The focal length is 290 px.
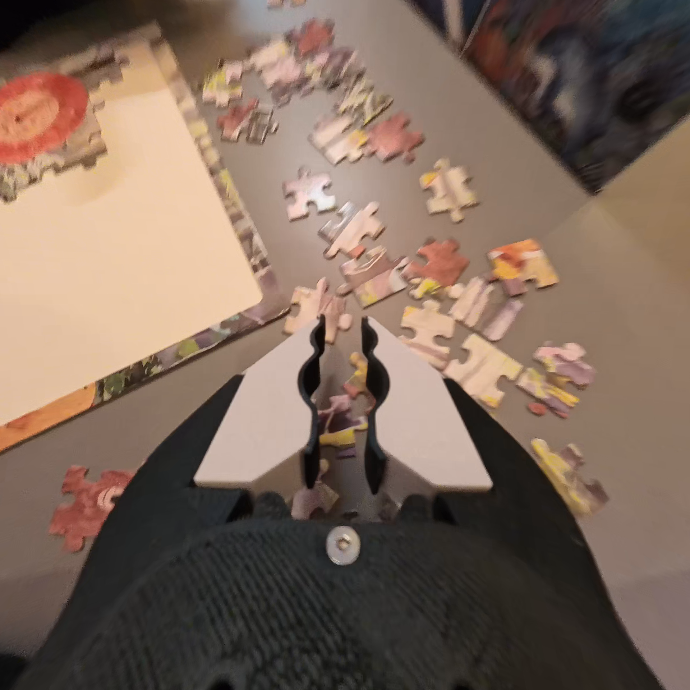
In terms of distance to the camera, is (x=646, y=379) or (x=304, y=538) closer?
(x=304, y=538)

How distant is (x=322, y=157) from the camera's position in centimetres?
21.3

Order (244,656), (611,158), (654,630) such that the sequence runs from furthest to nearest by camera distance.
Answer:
1. (611,158)
2. (654,630)
3. (244,656)

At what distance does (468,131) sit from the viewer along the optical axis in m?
0.212

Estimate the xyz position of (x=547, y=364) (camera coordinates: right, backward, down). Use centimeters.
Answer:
(11.9, -17.0, 1.2)

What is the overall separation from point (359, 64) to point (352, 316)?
0.696 feet

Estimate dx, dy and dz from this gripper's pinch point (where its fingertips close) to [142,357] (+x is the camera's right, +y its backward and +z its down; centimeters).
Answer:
(-12.6, -2.8, 2.2)

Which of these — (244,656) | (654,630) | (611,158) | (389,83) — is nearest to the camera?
(244,656)

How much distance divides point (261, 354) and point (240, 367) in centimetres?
1.5

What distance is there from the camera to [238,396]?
0.086m

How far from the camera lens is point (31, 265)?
0.200 m

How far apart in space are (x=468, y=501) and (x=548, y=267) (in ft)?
0.592

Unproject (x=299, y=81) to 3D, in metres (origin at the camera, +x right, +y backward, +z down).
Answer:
(-0.036, -0.230, -0.209)

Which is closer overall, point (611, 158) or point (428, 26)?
point (611, 158)

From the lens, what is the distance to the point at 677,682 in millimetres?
132

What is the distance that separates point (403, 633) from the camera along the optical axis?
4.1 cm

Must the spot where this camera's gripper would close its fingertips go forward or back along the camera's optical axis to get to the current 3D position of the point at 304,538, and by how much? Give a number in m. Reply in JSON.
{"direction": "back", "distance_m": 0.102}

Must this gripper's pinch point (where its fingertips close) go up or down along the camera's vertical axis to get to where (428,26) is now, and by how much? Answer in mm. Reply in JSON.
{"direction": "up", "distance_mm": 248}

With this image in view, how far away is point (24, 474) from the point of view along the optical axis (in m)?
0.166

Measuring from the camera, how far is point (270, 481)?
0.065m

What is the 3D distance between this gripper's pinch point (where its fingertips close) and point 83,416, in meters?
0.168

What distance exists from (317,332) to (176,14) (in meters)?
0.344

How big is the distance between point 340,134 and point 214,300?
154 mm

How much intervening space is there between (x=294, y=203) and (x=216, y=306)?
0.090 meters

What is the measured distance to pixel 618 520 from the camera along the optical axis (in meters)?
0.149

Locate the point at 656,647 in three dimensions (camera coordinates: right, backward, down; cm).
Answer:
(14.5, -13.5, 14.1)
